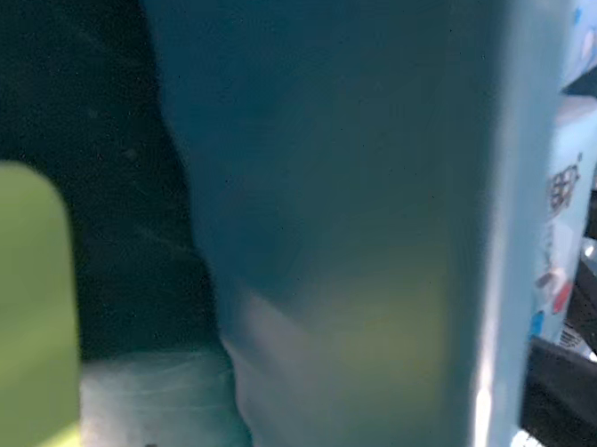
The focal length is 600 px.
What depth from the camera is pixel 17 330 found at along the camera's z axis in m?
0.08

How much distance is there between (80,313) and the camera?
0.10 m

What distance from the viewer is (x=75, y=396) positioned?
0.301 ft

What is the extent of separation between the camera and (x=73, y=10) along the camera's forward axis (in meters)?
0.09

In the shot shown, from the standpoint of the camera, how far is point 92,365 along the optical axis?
101 millimetres

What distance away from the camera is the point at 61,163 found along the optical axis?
0.295ft

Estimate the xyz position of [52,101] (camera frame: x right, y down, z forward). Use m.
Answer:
(-0.028, -0.013, 0.087)

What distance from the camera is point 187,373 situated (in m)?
0.11

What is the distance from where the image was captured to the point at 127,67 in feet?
0.30

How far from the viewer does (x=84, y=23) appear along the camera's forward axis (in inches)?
3.40
